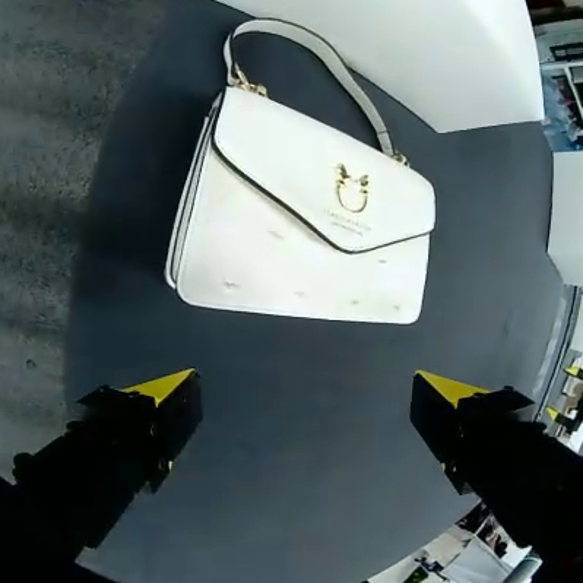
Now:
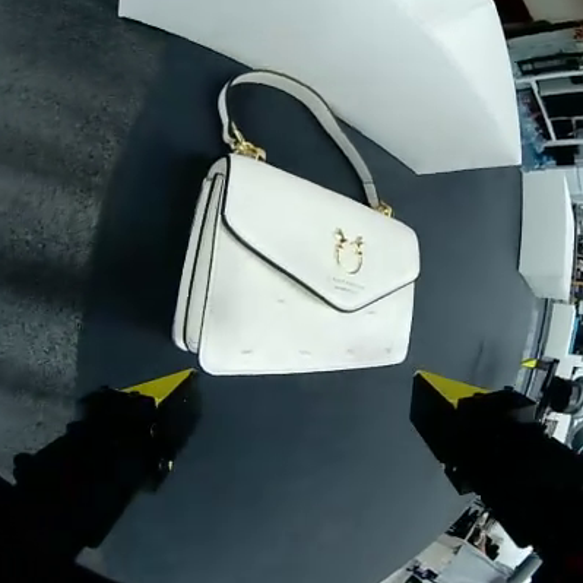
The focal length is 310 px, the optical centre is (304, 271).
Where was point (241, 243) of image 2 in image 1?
[231, 168]
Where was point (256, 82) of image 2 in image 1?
[263, 31]
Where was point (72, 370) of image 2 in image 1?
[65, 306]
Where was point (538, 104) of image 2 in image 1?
[571, 91]
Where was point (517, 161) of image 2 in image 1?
[542, 120]
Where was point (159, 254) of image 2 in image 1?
[157, 191]
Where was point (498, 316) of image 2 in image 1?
[524, 296]
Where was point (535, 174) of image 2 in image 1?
[567, 153]
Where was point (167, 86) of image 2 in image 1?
[173, 36]
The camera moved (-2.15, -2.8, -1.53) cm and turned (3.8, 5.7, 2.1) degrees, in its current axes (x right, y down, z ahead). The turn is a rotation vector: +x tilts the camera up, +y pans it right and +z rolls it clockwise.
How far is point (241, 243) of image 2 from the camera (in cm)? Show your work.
In image 1: (231, 168)
Lens distortion: too large to triangulate
Estimated depth ≈ 17.5 cm
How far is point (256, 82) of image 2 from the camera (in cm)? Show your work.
In image 1: (263, 31)
Lens distortion: too large to triangulate
Estimated depth ≈ 23.6 cm
